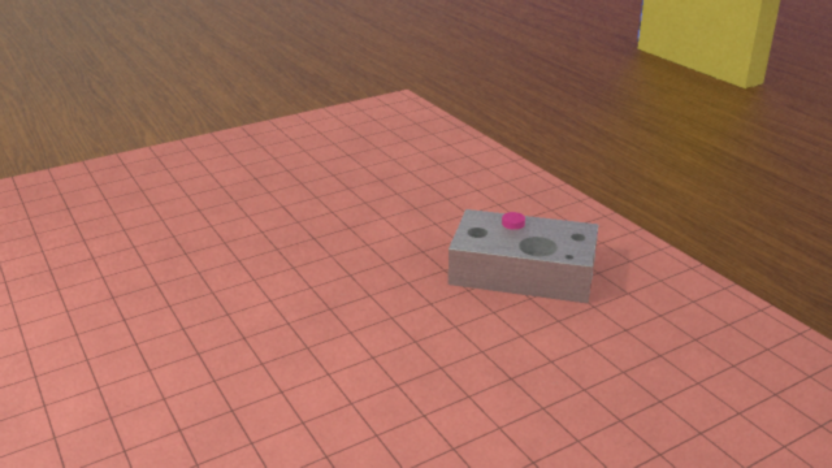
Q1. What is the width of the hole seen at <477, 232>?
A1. 22 mm.

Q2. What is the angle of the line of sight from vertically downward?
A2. 60°.

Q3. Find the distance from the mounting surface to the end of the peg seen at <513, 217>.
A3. 8 mm.

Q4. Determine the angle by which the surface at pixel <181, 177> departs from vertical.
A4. 90°.

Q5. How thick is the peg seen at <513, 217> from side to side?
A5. 25 mm.

